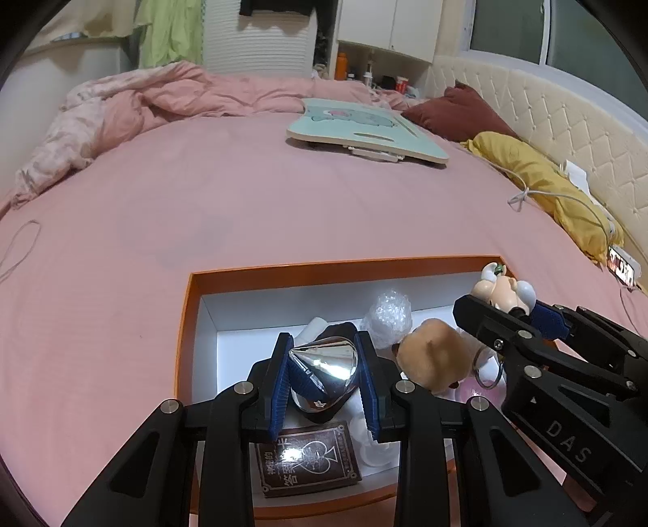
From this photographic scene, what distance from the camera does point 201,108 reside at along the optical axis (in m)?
0.691

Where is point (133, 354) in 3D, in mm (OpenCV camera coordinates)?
(-152, 62, 149)

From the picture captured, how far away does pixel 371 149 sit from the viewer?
0.472 m

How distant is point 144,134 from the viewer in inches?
23.39

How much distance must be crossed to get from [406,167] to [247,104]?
672 mm

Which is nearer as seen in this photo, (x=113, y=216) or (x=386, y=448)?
(x=386, y=448)

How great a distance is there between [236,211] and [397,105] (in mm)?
1142

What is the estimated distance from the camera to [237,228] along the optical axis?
267 millimetres

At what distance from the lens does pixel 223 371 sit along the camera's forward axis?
15.6cm

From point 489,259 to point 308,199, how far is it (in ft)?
0.768

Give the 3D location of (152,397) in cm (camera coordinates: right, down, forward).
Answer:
(-12.1, 8.6, 13.1)

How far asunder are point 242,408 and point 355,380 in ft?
0.152

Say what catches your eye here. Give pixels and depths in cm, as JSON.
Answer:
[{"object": "card box", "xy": [310, 460], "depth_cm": 11.0}, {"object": "orange box", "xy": [184, 337], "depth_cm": 10.9}]

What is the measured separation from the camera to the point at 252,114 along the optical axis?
0.718 metres

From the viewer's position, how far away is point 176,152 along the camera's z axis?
44.0 centimetres

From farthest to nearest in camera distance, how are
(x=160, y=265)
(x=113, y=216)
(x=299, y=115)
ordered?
1. (x=299, y=115)
2. (x=113, y=216)
3. (x=160, y=265)

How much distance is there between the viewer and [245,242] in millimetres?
252

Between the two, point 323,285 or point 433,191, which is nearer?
point 323,285
